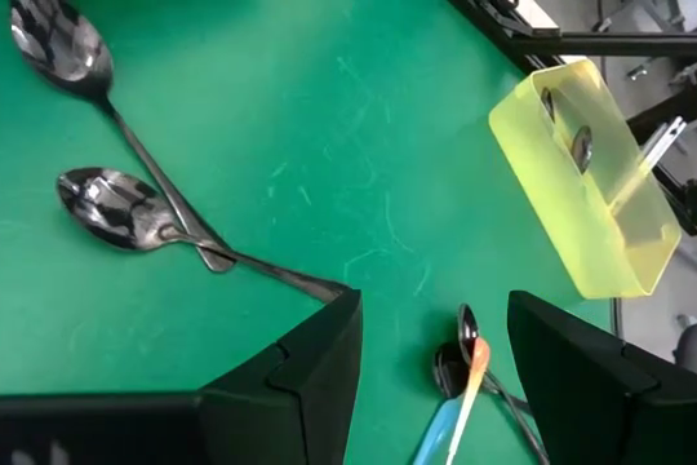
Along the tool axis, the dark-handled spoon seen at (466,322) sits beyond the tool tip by 7.2 in.
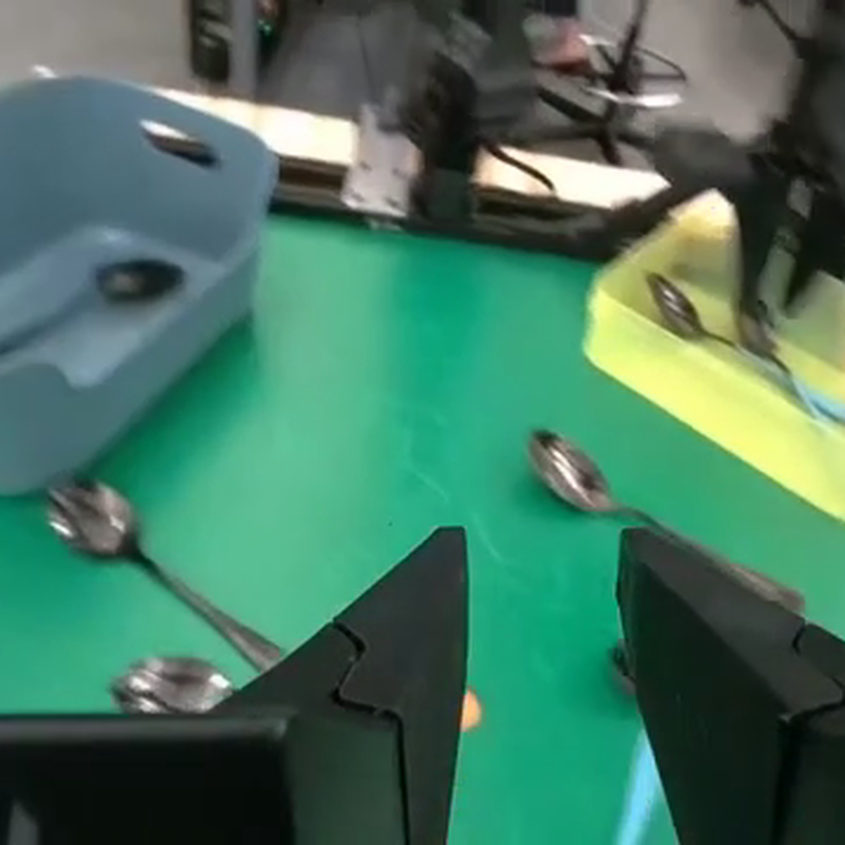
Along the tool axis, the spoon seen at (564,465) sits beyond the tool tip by 13.8 in.
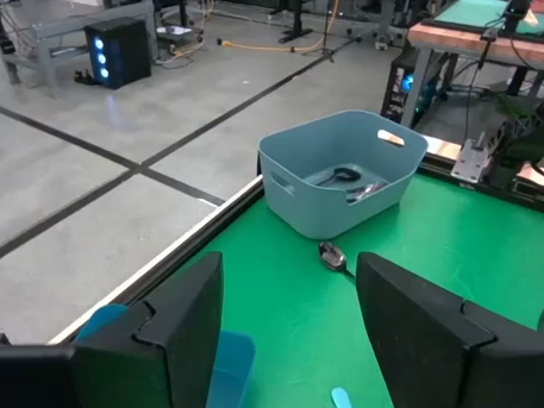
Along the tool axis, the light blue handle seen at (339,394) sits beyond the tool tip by 8.9 in.
